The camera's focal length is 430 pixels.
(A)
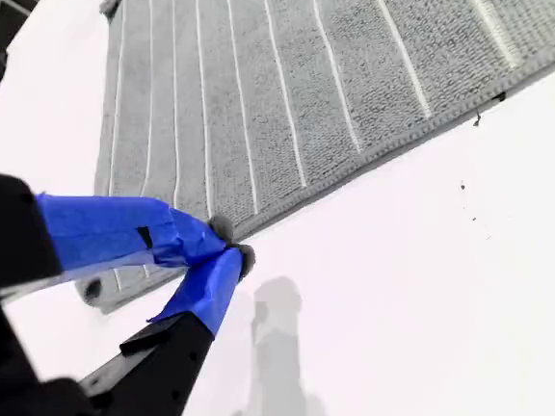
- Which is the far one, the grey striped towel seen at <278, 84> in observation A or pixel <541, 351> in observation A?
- Of the grey striped towel seen at <278, 84> in observation A and pixel <541, 351> in observation A, the one sitting further away is the grey striped towel seen at <278, 84> in observation A.
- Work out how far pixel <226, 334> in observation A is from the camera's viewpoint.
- The camera sees pixel <226, 334> in observation A at a depth of 16.5 centimeters.
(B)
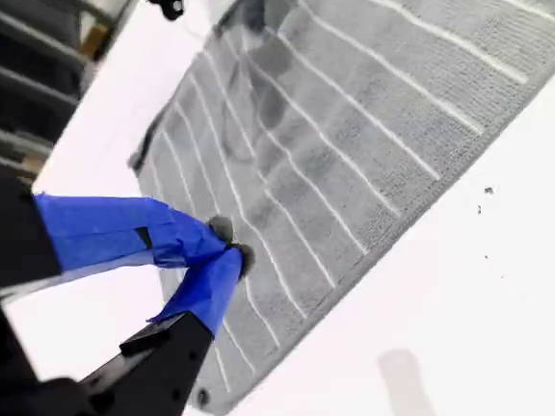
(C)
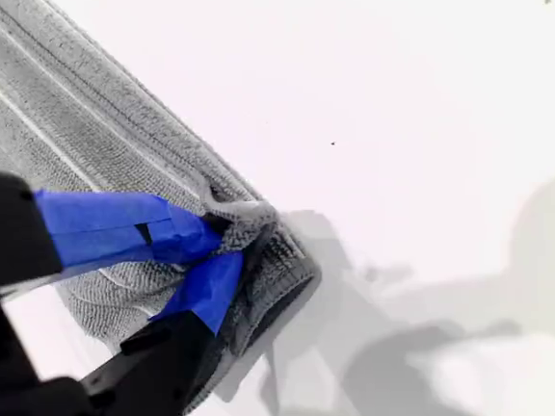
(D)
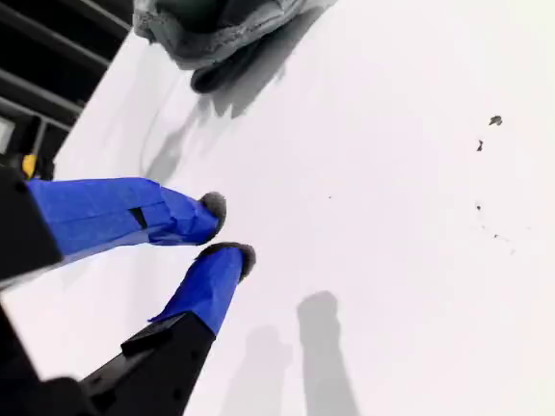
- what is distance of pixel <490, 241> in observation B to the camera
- The range from the camera to pixel <490, 241> in observation B is 16.7 centimeters.
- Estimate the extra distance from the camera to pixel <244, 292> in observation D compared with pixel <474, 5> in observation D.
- The depth gap between pixel <474, 5> in observation D and the farther pixel <244, 292> in observation D is 4.3 centimeters.
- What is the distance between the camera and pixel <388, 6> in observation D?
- Pixel <388, 6> in observation D is at a depth of 17.5 centimeters.
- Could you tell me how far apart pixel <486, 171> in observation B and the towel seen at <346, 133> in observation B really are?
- The vector from pixel <486, 171> in observation B to the towel seen at <346, 133> in observation B has a length of 7.5 centimeters.
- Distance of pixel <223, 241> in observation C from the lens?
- Measured from the camera, pixel <223, 241> in observation C is 12.9 centimeters away.
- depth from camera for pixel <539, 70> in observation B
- Relative to the camera, pixel <539, 70> in observation B sits at a depth of 16.4 centimeters.
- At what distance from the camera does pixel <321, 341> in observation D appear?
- Seen from the camera, pixel <321, 341> in observation D lies at a depth of 14.8 centimeters.
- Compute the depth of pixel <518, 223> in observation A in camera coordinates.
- The estimated depth of pixel <518, 223> in observation A from the camera is 10.8 centimeters.
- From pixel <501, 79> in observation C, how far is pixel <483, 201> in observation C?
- Going straight from pixel <501, 79> in observation C to pixel <483, 201> in observation C covers 3.2 centimeters.
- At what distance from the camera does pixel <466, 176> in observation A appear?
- Measured from the camera, pixel <466, 176> in observation A is 11.7 centimeters away.
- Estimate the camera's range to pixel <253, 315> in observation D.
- The estimated depth of pixel <253, 315> in observation D from the camera is 17.7 centimeters.
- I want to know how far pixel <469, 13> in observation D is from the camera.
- Pixel <469, 13> in observation D is at a depth of 14.3 centimeters.
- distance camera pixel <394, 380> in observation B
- The distance between the lens and pixel <394, 380> in observation B is 18.4 centimeters.
